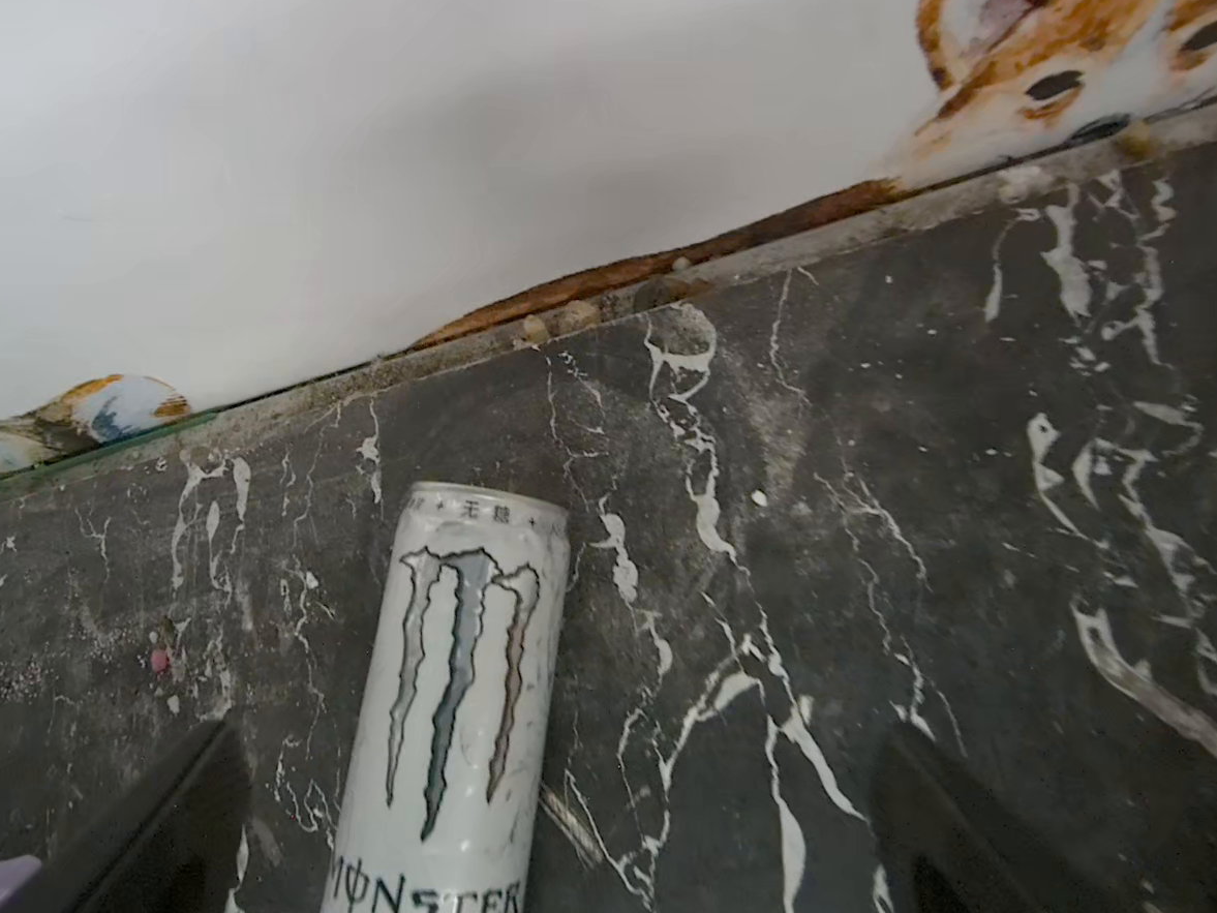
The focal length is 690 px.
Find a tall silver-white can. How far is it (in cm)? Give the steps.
Location: (432, 848)
Endpoints: (358, 723), (542, 751)
Size in the image = √((542 − 358)² + (751 − 723)²) = 186 px
Actual size ≈ 5.6 cm
Depth = focal length × actual size / size in the image = 690 × 5.6 / 186 = 20.8 cm
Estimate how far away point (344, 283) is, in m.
0.28
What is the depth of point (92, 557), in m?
0.32
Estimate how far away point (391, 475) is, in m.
0.29
